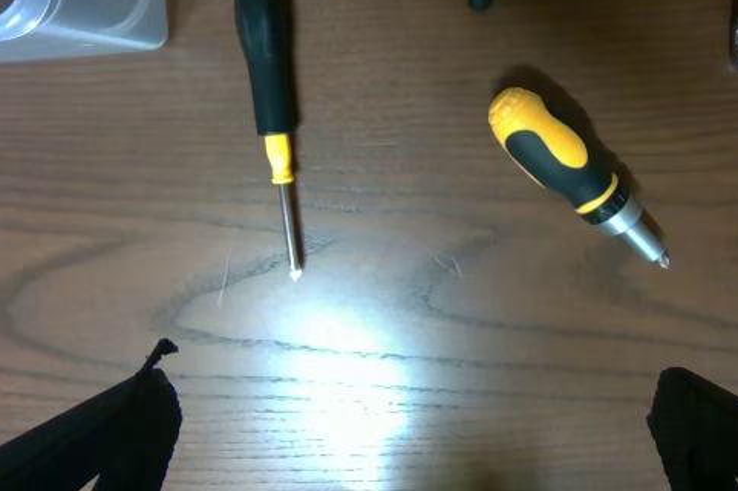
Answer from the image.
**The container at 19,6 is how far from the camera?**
15.0 centimetres.

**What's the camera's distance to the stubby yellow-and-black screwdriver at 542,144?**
21.6 centimetres.

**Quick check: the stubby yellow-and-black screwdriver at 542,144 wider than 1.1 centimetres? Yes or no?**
Yes.

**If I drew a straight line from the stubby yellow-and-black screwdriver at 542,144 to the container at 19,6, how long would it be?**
19.1 centimetres.

